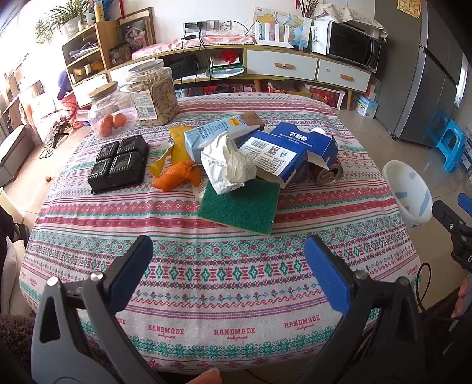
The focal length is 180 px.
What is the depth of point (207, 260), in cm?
19.7
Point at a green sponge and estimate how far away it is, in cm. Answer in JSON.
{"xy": [250, 207], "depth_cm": 19.8}
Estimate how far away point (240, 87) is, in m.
1.13
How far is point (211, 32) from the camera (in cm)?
88.4
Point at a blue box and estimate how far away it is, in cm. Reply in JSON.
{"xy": [321, 148], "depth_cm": 22.2}
